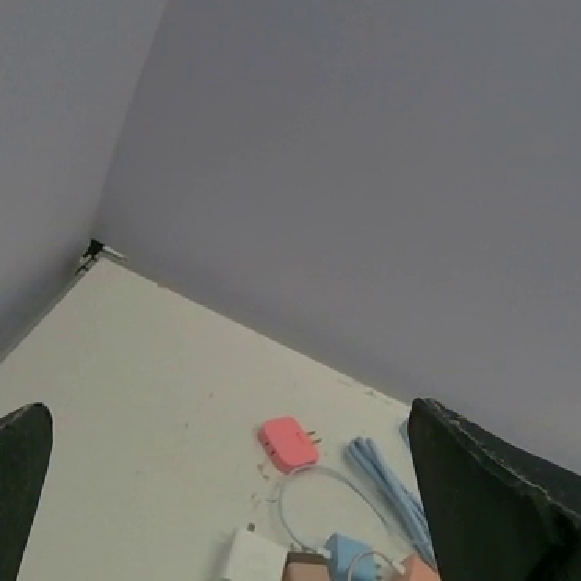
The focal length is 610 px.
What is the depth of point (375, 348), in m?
0.881
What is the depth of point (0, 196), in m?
0.547
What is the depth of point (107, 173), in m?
0.823
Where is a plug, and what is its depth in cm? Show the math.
Pixel: (288, 445)
Endpoints: (273, 420), (304, 466)
Apparent size = sqrt((304 - 273)**2 + (466 - 420)**2) = 55 px
Real size ~ 6.3 cm
Distance = focal length * real size / apparent size = 610 * 6.3 / 55 = 69.9 cm
